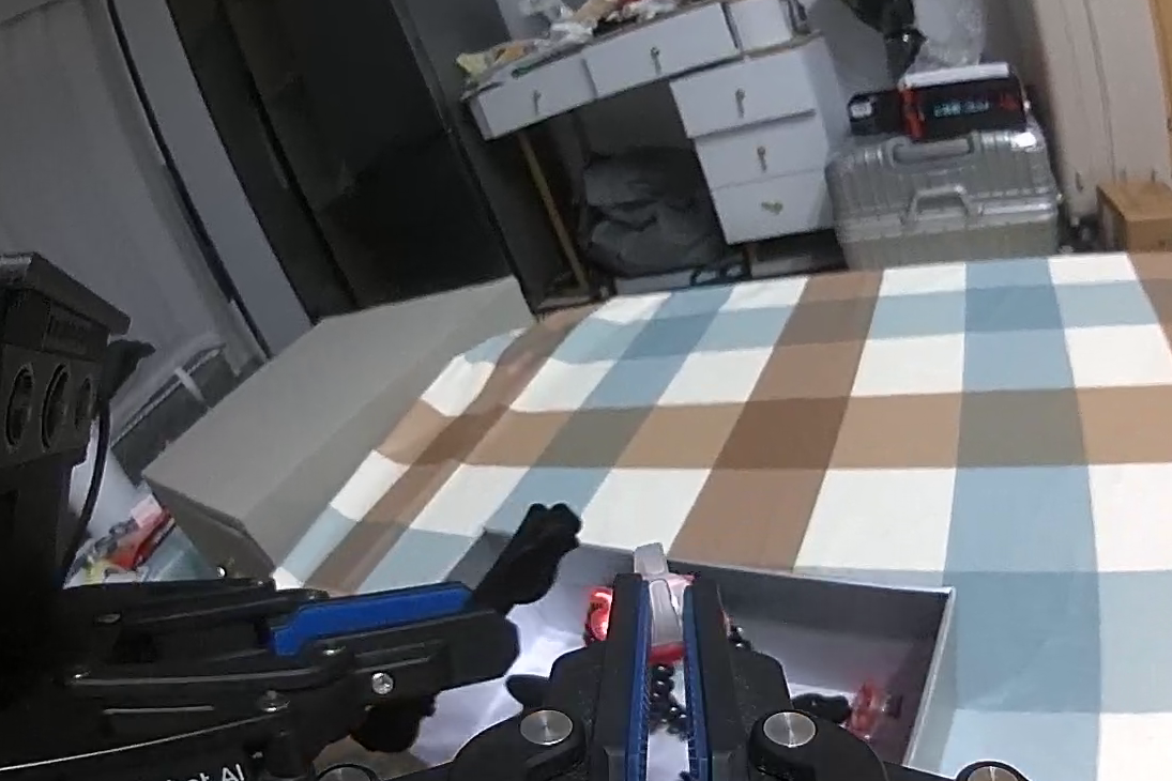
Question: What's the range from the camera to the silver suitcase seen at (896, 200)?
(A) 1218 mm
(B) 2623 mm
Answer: A

